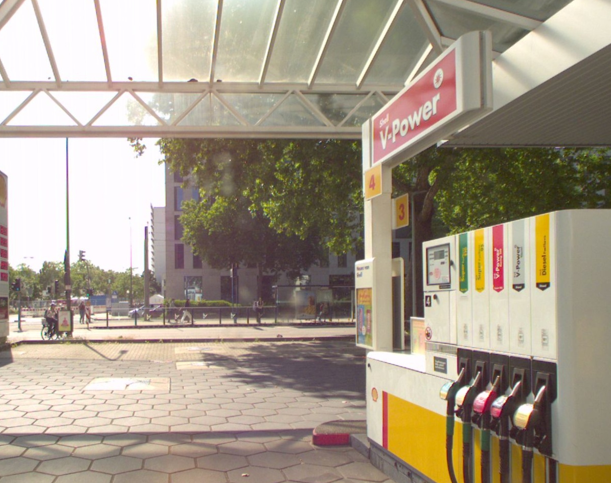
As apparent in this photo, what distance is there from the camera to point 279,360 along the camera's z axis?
12.9 m

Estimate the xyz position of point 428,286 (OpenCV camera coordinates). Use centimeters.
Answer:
(81, 33, 378)

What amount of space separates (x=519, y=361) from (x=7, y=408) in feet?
21.3

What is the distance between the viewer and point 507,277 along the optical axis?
3.00 metres

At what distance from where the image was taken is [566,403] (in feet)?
8.80

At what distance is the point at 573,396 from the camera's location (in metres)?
2.72

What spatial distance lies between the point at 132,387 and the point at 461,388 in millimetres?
6624

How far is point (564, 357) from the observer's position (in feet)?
8.90

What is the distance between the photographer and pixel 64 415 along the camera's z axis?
595 cm

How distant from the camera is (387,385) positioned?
4333 mm

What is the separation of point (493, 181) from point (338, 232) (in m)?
7.64

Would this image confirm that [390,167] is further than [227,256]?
No

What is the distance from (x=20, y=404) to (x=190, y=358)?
674cm

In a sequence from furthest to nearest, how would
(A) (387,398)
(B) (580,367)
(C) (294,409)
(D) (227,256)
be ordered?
1. (D) (227,256)
2. (C) (294,409)
3. (A) (387,398)
4. (B) (580,367)

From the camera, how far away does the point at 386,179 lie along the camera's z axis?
17.7 feet

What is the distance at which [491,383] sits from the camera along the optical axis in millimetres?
3036

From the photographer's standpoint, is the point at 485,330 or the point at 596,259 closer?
the point at 596,259

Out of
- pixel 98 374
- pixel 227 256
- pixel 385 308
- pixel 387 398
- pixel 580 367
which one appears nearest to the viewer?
pixel 580 367

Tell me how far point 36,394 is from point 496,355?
7.10 m

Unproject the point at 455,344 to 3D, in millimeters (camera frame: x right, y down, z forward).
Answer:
(918, 669, 3444)

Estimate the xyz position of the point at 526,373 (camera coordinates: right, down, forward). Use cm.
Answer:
(109, 68, 282)

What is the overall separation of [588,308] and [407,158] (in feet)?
8.38

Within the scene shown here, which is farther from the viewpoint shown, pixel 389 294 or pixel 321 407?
pixel 321 407
